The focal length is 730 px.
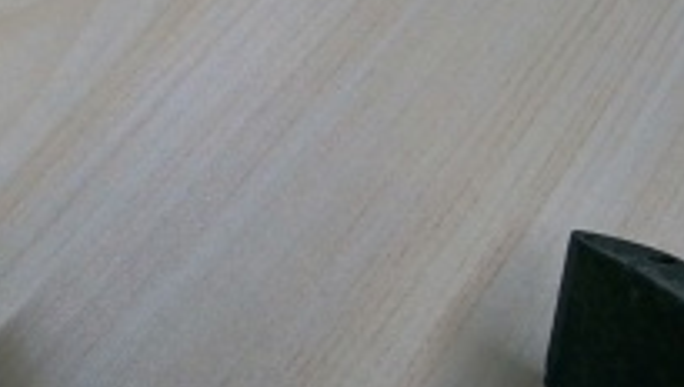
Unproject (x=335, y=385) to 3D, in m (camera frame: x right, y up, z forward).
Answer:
(-0.001, -0.028, 0.106)

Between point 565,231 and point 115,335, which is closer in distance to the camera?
point 115,335

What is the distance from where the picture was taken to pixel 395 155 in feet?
0.419

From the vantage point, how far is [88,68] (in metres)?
0.127

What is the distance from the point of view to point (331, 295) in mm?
113

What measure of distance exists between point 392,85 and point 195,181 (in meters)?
0.041

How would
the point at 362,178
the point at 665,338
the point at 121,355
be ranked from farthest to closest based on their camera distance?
the point at 362,178 → the point at 121,355 → the point at 665,338

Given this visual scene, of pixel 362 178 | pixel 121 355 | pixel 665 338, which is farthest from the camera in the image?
pixel 362 178

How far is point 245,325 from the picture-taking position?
4.25 inches

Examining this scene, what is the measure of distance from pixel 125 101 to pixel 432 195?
5.5cm

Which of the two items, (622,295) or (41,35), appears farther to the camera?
(41,35)

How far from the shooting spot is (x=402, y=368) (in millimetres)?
109

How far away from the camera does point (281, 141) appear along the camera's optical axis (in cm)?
12.5

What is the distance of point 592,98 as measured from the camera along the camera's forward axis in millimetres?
141

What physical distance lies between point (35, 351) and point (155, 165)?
0.120 feet

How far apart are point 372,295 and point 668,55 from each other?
0.253ft

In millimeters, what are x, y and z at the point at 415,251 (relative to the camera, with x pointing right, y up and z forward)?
(11, -9, 119)

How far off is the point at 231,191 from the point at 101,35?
0.041 m

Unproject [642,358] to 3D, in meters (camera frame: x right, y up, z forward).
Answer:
(0.031, -0.018, 0.084)

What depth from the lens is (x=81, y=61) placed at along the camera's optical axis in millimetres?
127

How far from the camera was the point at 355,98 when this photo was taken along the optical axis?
0.132 m

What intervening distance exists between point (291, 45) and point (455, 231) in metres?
0.046

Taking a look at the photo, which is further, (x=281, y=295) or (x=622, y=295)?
(x=281, y=295)
